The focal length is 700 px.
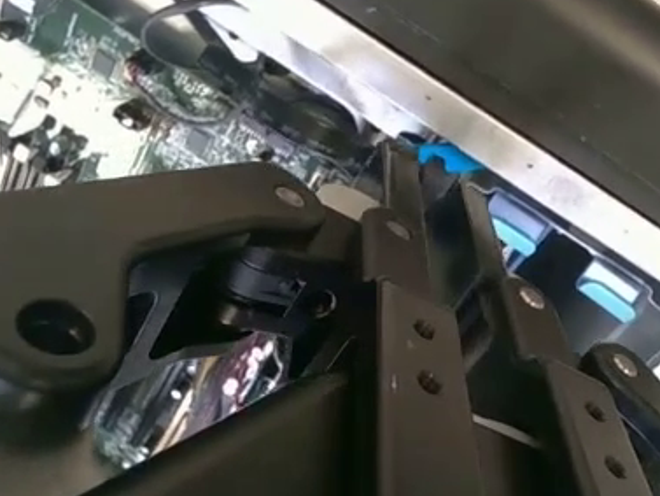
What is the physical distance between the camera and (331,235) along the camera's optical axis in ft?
0.388

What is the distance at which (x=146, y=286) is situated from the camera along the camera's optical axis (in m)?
0.095

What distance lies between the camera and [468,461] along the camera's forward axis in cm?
7.5

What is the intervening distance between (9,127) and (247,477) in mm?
363

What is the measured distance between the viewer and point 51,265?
0.079m

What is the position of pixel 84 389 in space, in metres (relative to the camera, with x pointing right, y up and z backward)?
(-0.024, -0.014, -0.071)

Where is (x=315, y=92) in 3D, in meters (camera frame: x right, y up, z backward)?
(-0.006, 0.072, -0.321)

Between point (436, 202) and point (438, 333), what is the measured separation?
0.236ft

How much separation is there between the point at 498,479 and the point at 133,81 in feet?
1.004

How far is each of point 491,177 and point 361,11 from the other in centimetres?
5.4

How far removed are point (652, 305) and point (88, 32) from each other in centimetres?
28.9

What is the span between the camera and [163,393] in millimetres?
435

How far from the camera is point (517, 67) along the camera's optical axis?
0.146 metres

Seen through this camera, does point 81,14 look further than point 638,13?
Yes

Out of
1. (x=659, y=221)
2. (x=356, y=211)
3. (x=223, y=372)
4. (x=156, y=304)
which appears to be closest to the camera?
(x=156, y=304)

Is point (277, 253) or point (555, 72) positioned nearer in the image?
point (277, 253)

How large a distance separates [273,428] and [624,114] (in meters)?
0.108

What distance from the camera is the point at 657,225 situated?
15.3cm

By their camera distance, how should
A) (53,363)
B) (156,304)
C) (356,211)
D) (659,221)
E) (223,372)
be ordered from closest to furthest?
(53,363)
(156,304)
(356,211)
(659,221)
(223,372)

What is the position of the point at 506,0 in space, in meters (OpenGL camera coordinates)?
(0.037, 0.052, -0.141)

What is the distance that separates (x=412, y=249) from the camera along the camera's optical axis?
117 millimetres

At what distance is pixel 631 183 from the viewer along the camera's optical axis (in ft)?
0.491

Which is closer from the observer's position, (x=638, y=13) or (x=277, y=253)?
(x=277, y=253)
